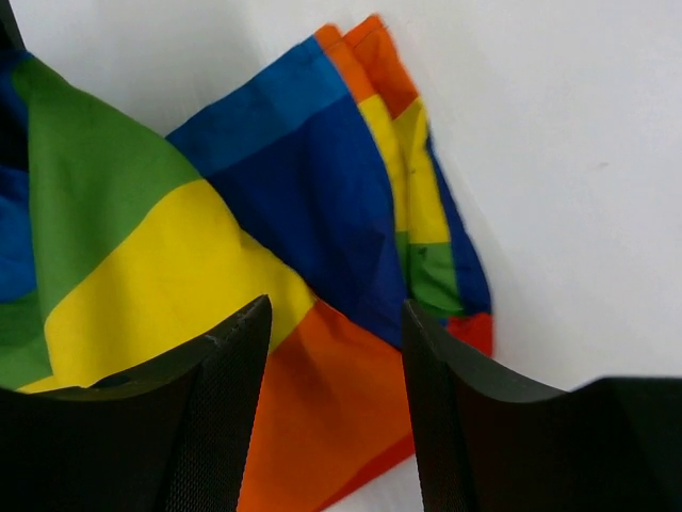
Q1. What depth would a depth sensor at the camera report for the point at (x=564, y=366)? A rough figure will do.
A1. about 203 mm

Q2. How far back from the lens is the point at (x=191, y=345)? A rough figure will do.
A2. about 99 mm

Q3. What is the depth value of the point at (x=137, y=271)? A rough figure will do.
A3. about 170 mm

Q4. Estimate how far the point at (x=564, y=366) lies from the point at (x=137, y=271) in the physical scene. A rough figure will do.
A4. about 201 mm

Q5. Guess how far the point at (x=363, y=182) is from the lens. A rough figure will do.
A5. about 208 mm

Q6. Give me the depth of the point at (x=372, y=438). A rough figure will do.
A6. about 191 mm

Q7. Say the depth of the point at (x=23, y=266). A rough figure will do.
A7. about 215 mm

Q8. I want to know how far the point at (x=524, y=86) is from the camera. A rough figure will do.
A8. about 212 mm

